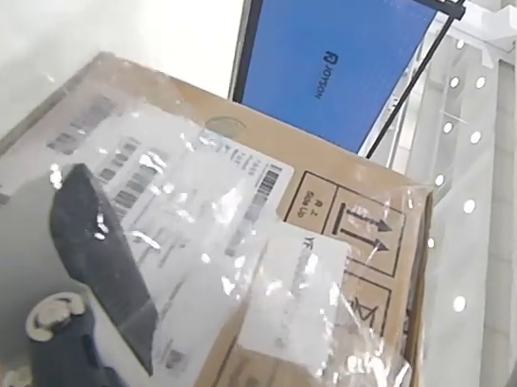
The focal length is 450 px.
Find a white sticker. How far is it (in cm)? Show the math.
Location: (297, 283)
Endpoints: (279, 358), (315, 233)
Size in pixels = sqrt((315 - 279)^2 + (358 - 233)^2) = 130 px
True size ≈ 4.8 cm
Depth = focal length * true size / size in pixels = 450 * 4.8 / 130 = 16.6 cm
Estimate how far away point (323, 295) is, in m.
0.161
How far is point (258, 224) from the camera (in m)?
0.171
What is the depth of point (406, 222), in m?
0.193
